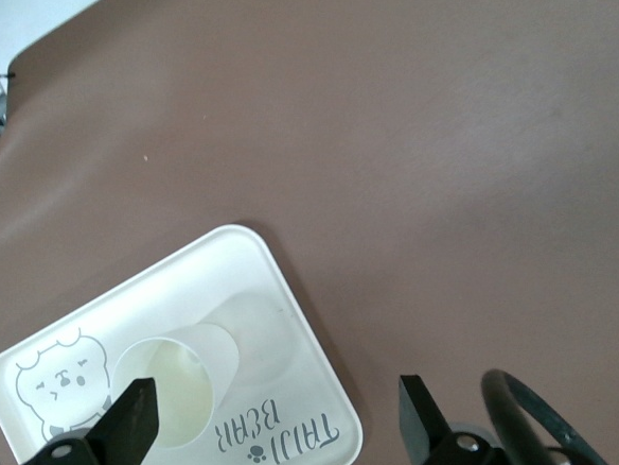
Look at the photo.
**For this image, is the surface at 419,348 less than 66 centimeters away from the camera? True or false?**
True

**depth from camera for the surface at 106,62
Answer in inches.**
Maybe 14.3 inches.

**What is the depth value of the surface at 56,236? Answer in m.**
It's roughly 0.376 meters from the lens.

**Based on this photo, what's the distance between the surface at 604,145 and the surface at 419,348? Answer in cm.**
Looks like 20.6 centimeters.

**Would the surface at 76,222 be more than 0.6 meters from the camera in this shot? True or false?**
False

